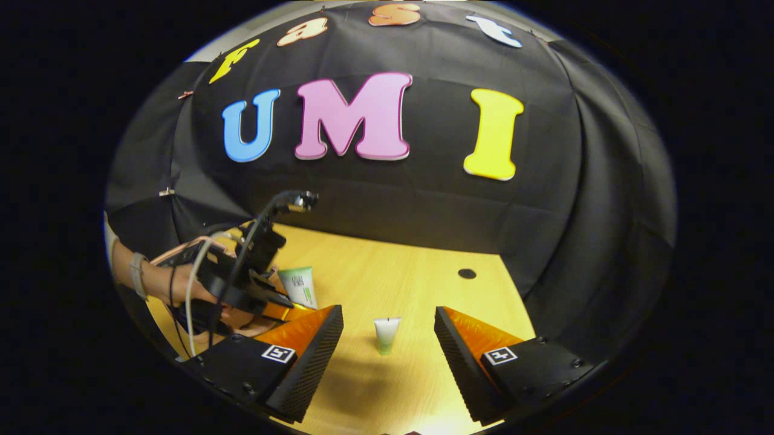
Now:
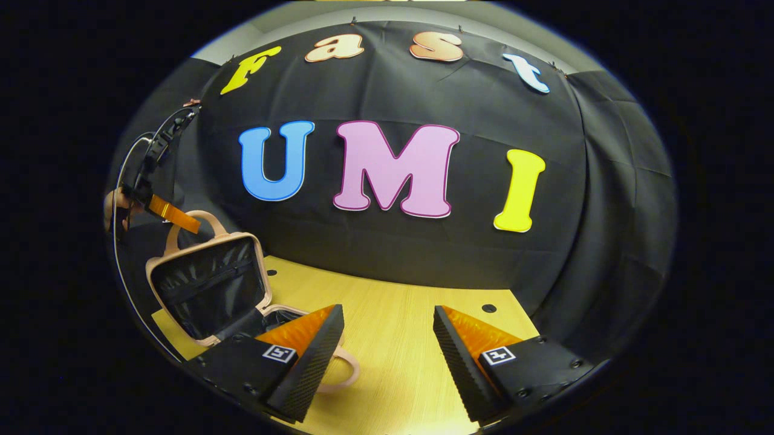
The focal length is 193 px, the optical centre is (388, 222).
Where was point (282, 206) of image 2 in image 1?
[255, 166]
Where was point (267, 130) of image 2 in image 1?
[243, 103]
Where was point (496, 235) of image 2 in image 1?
[470, 182]
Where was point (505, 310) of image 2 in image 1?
[487, 279]
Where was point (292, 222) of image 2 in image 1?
[265, 180]
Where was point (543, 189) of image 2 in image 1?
[524, 133]
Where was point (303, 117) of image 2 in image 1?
[271, 87]
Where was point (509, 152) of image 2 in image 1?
[474, 91]
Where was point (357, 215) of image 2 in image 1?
[317, 164]
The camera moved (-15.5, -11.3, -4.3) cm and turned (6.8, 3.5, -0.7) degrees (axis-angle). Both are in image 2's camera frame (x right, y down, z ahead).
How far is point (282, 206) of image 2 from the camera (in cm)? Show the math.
Same point in image 1: (255, 166)
Lens distortion: too large to triangulate
Depth by eye ≈ 61.3 cm
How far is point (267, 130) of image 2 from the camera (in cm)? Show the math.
Same point in image 1: (243, 103)
Lens distortion: too large to triangulate
Depth by eye ≈ 51.3 cm
